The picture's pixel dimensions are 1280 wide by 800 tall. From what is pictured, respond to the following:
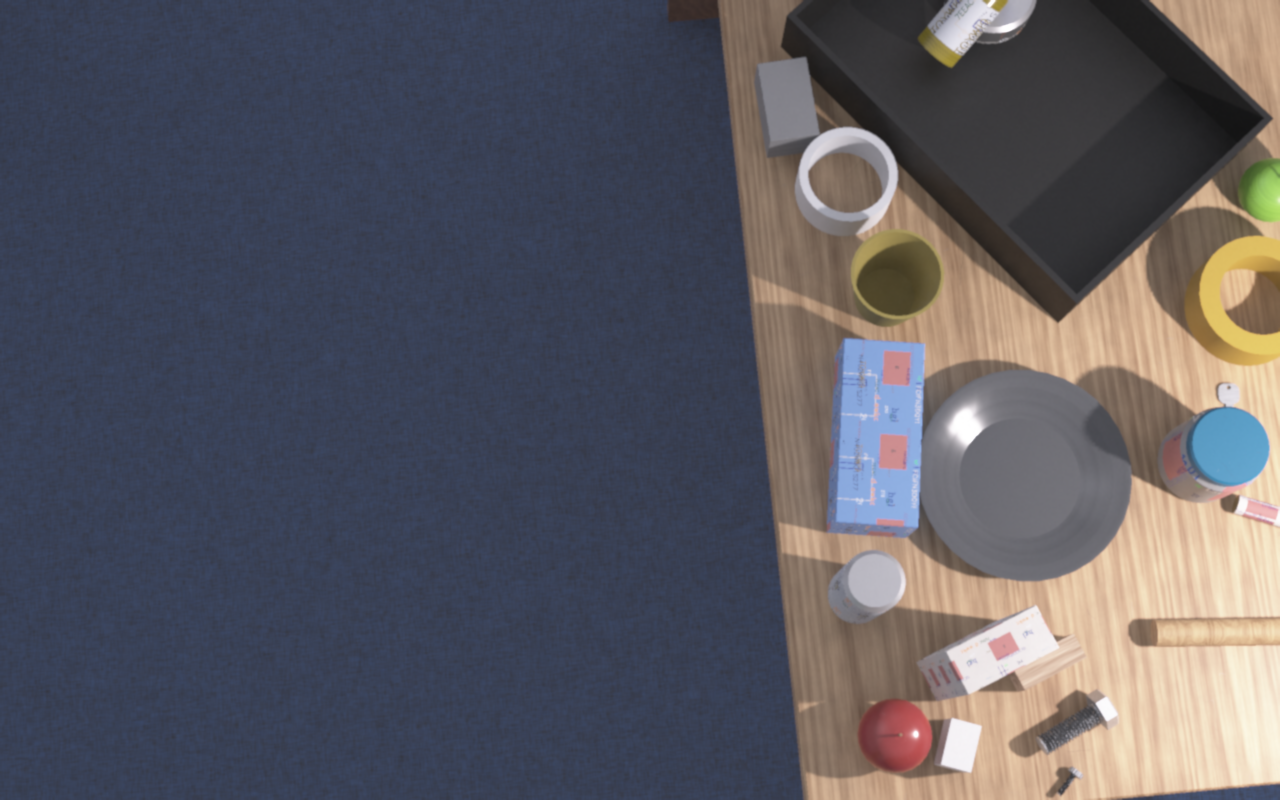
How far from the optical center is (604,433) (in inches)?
97.03

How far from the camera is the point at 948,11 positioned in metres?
1.690

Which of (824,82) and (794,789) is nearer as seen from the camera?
(824,82)

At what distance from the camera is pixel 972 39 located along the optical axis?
1.697 m

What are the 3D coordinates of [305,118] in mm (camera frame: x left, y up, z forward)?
(475, 400, 2555)

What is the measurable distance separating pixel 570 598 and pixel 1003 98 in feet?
3.230

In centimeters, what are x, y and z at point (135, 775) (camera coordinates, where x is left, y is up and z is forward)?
(66.6, -49.6, 237.4)

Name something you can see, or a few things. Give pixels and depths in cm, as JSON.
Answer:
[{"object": "plate", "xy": [1024, 475], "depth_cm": 166.9}]

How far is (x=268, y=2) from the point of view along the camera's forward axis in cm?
259.0

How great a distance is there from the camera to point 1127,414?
1685mm

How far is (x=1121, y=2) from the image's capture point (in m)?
1.717

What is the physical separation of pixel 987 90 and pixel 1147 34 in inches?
6.24

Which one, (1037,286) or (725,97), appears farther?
(725,97)

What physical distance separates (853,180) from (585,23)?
37.70 inches

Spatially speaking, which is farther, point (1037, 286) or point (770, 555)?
point (770, 555)

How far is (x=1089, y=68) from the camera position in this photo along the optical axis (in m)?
1.750

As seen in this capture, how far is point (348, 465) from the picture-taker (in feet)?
8.057

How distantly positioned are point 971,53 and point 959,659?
24.31 inches
